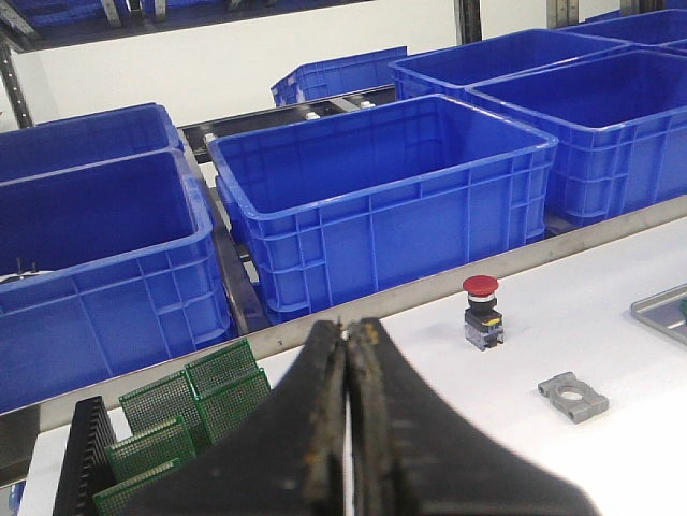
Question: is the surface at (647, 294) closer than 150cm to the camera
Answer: Yep

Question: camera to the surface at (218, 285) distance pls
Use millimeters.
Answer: Approximately 599mm

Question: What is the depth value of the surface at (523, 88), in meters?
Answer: Approximately 0.988m

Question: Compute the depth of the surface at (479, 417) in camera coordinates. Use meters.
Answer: Approximately 0.493m

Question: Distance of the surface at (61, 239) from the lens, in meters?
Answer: Approximately 0.780m

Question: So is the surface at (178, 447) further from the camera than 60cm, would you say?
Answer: Nope

